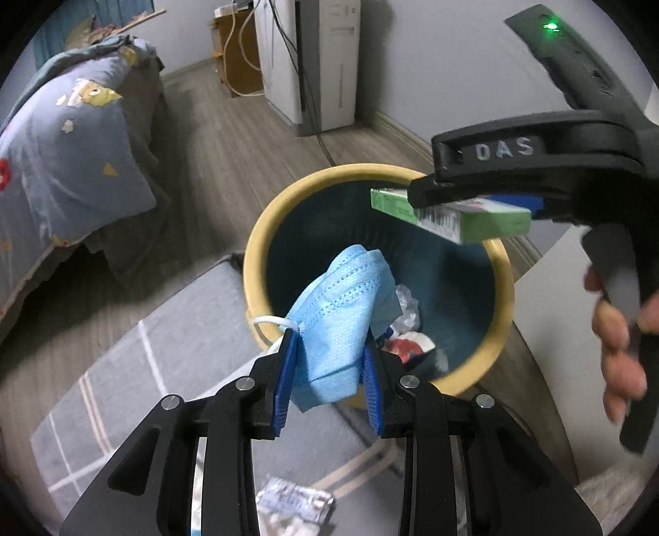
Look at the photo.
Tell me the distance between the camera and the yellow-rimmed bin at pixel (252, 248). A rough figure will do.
Somewhere near 22 cm.
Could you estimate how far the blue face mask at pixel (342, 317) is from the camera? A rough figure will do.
That's 11 cm.
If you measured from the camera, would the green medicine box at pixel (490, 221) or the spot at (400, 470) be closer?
The green medicine box at pixel (490, 221), by the look of it.
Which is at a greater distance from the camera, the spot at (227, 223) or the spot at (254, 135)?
It would be the spot at (254, 135).
